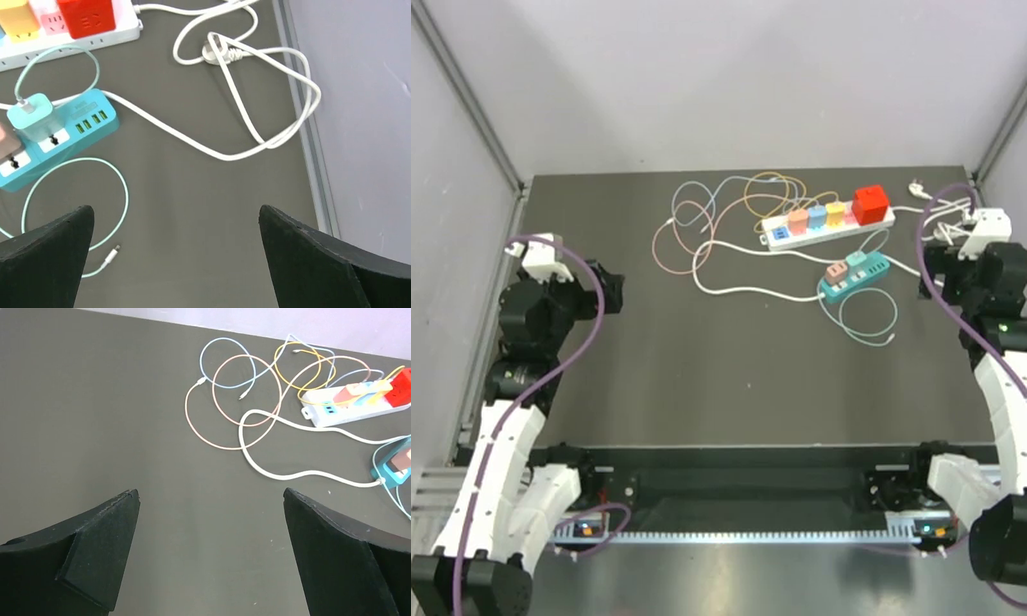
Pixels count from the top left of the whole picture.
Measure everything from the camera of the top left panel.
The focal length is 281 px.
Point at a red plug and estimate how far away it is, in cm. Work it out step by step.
Position in the image: (90, 16)
Opposite edges: (64, 19), (114, 19)
Size in pixels = 114 - 64 = 50 px
True size ≈ 5.9 cm
Depth = focal length * true size / size in pixels = 281 * 5.9 / 50 = 33.2 cm
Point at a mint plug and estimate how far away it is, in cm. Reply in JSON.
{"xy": [34, 114], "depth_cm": 28.1}
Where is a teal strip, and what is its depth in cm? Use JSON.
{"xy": [93, 120], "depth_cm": 33.2}
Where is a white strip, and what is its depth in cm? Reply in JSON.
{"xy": [40, 46], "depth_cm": 34.8}
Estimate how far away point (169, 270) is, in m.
0.33
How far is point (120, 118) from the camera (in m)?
0.36
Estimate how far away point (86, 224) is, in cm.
13.6
